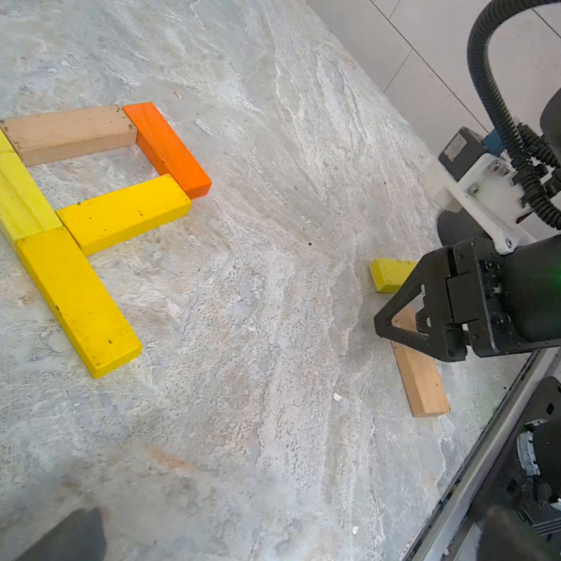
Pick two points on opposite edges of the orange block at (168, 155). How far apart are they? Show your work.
Physical size ≈ 9.2 cm
Opposite edges: (131, 105), (200, 196)
Size in the image = √((200 - 131)² + (196 - 105)²) = 114 px
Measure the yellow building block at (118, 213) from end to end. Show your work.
Physical size ≈ 8.4 cm
Opposite edges: (71, 233), (180, 188)
Size in the image = √((180 - 71)² + (233 - 188)²) = 118 px
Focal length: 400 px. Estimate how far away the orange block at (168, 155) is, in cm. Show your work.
Distance from the camera = focal length · physical size / size in the image = 400 · 9.2 / 114 = 32.3 cm
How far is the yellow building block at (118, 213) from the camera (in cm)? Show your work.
Distance from the camera = focal length · physical size / size in the image = 400 · 8.4 / 118 = 28.5 cm
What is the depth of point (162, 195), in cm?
29.6
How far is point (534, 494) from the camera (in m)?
0.315
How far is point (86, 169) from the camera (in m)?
0.295
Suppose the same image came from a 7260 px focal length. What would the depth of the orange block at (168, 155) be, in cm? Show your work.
Distance from the camera = focal length · physical size / size in the image = 7260 · 9.2 / 114 = 585.9 cm
